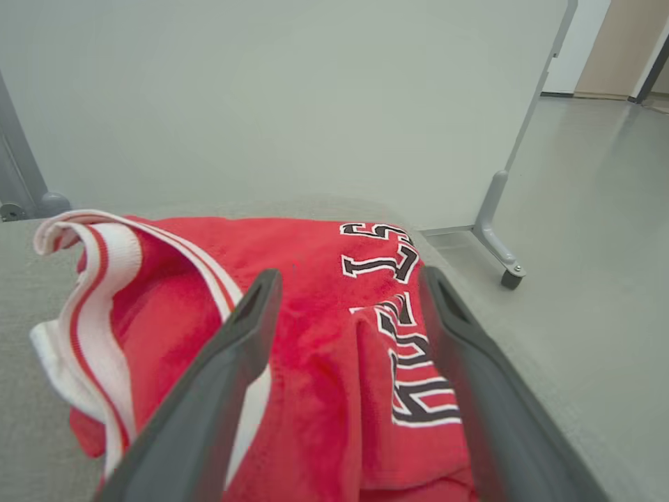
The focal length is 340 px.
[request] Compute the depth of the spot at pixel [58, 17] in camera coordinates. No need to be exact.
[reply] The distance between the camera and the spot at pixel [58, 17] comes out to 45 centimetres.
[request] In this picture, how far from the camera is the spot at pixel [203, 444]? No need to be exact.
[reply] From the lens, the spot at pixel [203, 444] is about 6 centimetres away.
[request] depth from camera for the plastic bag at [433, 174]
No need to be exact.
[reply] I can't see the plastic bag here.
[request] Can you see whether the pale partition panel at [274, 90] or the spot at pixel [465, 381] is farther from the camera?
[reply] From the camera's viewpoint, the farther of the pale partition panel at [274, 90] and the spot at pixel [465, 381] is the pale partition panel at [274, 90].
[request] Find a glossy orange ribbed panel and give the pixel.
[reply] This image doesn't seem to have a glossy orange ribbed panel in it.
